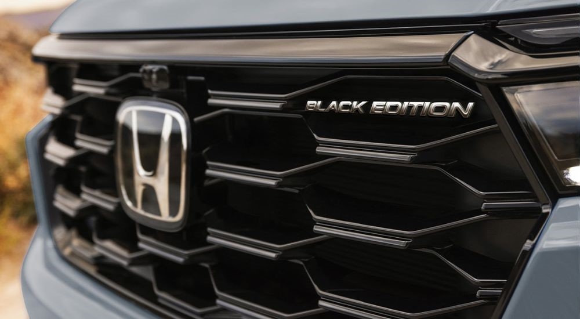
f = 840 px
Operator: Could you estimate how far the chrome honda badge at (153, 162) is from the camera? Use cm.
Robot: about 92.6 cm
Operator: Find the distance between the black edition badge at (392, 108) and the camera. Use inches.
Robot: about 29.1 in
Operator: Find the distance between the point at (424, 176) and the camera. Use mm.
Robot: about 780 mm
